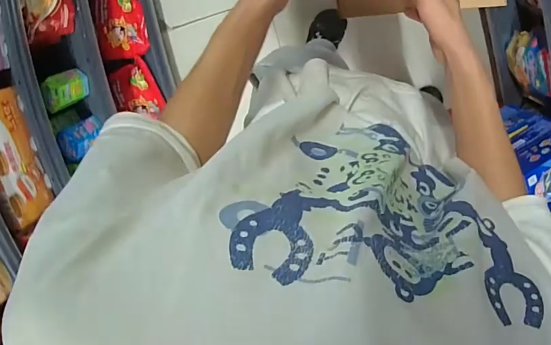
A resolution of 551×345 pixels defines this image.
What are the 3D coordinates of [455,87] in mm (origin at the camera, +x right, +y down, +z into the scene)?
(192, -89, 409)

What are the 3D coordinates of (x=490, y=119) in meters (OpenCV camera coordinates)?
(0.225, -0.052, 0.393)

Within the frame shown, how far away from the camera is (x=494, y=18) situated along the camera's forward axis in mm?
1092

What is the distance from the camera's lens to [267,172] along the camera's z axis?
31.8 cm

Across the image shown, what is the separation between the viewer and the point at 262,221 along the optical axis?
0.254 m

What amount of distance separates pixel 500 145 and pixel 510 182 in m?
0.042

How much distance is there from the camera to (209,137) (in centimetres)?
42.2

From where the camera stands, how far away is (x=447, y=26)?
394 millimetres

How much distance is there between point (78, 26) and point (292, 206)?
102.2 centimetres

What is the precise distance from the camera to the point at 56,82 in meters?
0.942

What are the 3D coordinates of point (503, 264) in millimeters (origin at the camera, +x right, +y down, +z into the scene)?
(157, 73, 261)

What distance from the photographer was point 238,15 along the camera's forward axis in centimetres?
39.5

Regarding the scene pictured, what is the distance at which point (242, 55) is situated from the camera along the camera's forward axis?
1.368ft

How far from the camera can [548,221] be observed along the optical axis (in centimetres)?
34.3
